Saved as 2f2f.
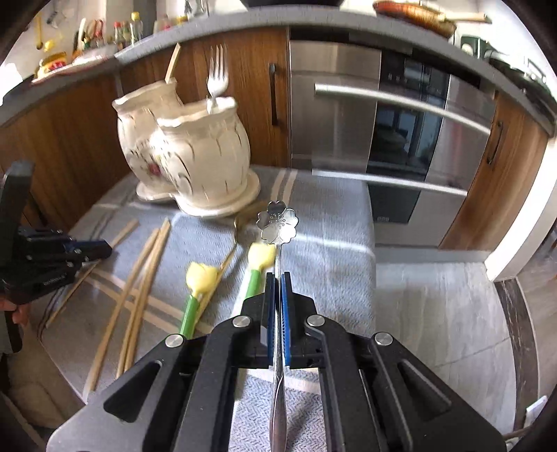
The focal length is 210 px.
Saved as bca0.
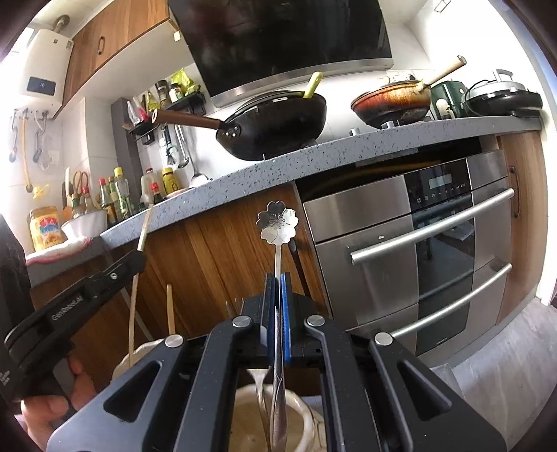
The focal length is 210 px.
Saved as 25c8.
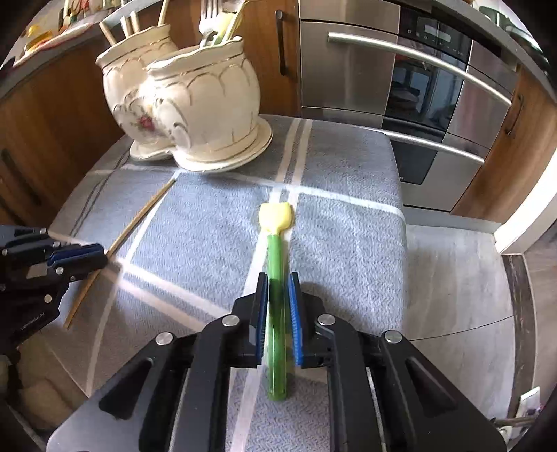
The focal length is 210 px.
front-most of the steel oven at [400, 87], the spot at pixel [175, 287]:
spot at pixel [175, 287]
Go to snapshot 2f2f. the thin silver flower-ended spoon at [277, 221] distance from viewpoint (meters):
0.143
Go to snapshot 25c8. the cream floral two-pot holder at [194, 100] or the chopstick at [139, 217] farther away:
chopstick
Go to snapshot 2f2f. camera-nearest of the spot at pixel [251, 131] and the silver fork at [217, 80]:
silver fork at [217, 80]
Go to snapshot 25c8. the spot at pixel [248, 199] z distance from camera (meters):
0.175
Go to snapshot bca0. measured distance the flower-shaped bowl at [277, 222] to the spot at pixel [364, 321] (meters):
0.377
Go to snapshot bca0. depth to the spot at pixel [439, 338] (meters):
0.403
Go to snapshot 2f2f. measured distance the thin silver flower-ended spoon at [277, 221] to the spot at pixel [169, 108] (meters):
0.178
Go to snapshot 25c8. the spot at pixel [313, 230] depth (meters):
0.153
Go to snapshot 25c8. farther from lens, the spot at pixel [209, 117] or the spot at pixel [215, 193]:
spot at pixel [215, 193]
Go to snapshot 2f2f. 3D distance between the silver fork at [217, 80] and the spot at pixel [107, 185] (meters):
0.466
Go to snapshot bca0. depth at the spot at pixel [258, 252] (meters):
0.382
